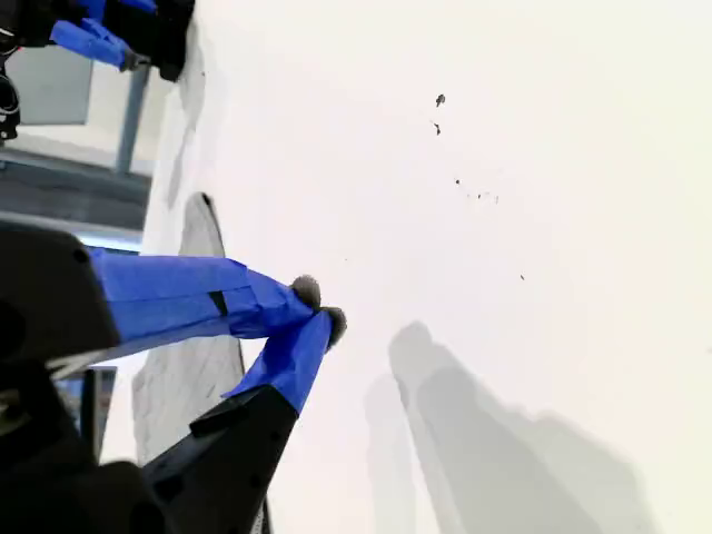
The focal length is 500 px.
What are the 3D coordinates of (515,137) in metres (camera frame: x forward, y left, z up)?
(0.125, -0.039, 0.032)

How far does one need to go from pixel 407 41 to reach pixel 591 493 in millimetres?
144

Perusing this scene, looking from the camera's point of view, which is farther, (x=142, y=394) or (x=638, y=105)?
(x=142, y=394)

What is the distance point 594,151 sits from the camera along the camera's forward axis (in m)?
0.106

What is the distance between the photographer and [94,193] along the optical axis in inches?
72.19

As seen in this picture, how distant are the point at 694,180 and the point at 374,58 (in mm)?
131

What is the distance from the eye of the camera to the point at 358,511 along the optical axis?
167mm

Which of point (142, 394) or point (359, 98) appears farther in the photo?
point (142, 394)

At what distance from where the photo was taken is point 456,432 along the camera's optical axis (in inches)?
5.20

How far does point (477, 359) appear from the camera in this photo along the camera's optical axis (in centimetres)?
12.9

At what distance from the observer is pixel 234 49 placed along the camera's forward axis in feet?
1.234

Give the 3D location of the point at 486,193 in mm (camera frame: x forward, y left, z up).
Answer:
(132, -33, 19)

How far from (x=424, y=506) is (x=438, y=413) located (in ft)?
0.086

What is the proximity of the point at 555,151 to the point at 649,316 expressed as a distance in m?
0.042

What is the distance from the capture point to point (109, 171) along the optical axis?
1778 millimetres

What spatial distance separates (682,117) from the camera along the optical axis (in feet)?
0.300

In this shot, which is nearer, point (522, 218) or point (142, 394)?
point (522, 218)
